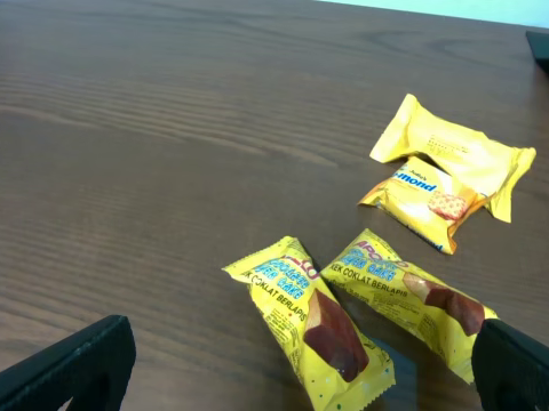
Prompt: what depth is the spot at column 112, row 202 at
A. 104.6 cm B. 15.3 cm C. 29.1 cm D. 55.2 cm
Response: C

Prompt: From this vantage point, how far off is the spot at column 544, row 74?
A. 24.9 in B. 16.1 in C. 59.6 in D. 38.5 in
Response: B

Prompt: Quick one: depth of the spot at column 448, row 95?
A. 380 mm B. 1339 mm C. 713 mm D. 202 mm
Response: A

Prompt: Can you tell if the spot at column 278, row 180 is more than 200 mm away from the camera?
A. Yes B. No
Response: A

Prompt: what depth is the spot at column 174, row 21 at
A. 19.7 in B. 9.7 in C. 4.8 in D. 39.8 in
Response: A

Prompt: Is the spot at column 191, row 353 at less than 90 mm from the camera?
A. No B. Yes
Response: A

